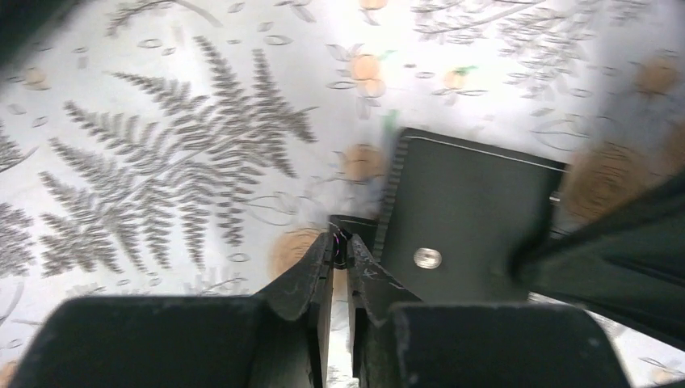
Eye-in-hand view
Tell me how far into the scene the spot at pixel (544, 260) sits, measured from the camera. 148 mm
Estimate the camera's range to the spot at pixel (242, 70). 160 mm
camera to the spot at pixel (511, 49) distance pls 156 mm
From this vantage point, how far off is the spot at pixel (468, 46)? 156 mm
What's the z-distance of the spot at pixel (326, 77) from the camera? 160 mm
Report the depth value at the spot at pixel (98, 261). 176 mm
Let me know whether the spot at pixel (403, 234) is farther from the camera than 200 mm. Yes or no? No
